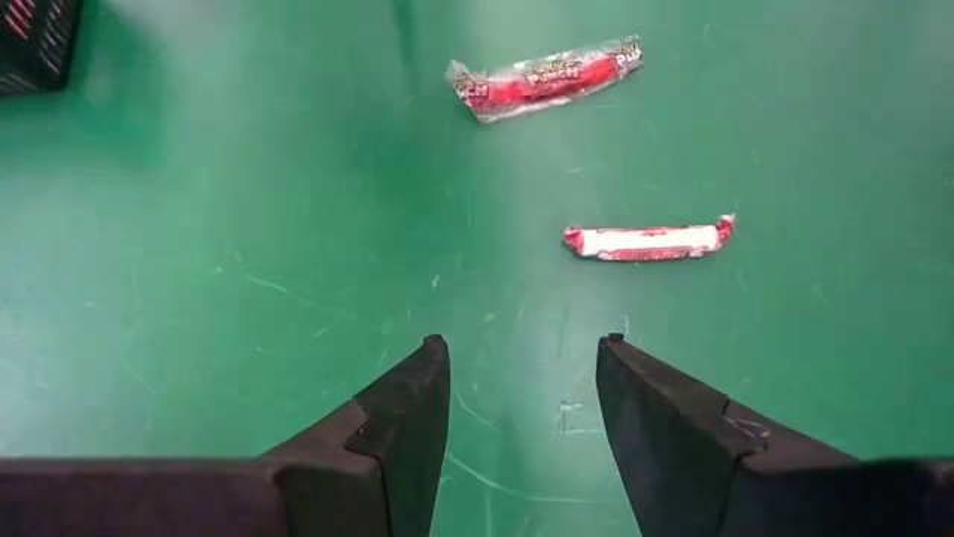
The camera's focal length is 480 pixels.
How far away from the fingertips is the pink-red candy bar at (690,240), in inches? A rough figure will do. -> 6
